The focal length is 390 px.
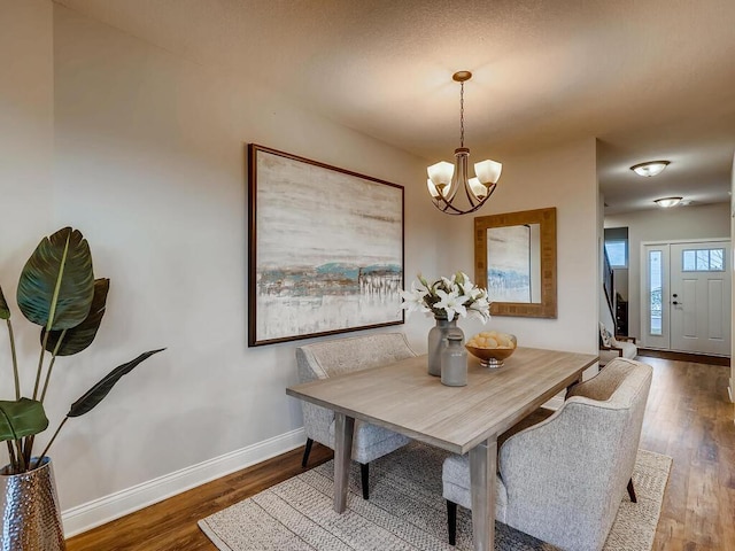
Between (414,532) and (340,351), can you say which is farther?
(340,351)

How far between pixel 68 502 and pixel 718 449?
13.8 feet

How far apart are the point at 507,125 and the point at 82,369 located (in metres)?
3.37

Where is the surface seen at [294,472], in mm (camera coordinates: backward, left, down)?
(-2557, 479, 1293)

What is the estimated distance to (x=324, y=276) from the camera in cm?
308

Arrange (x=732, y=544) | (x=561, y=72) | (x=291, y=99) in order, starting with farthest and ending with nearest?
(x=291, y=99) > (x=561, y=72) > (x=732, y=544)

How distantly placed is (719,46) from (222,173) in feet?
9.72

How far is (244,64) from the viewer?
2.42m

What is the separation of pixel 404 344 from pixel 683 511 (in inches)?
73.4

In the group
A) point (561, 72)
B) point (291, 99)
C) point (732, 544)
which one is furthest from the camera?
point (291, 99)

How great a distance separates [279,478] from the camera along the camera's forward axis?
249 centimetres

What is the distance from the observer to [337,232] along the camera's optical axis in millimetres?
3186

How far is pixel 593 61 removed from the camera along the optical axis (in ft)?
7.54

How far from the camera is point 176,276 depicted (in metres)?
2.30

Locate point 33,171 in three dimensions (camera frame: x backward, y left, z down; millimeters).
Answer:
(-1825, 1563, -487)

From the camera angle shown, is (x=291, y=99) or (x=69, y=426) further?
(x=291, y=99)

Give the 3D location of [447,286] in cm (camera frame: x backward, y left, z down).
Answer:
(-214, -44, 6)

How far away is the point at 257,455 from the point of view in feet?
8.84

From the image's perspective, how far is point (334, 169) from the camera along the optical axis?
3.17 meters

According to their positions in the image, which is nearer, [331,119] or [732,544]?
[732,544]

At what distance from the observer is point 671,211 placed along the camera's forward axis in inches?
267

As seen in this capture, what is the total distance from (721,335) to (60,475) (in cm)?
841

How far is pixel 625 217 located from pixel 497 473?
7.30 metres
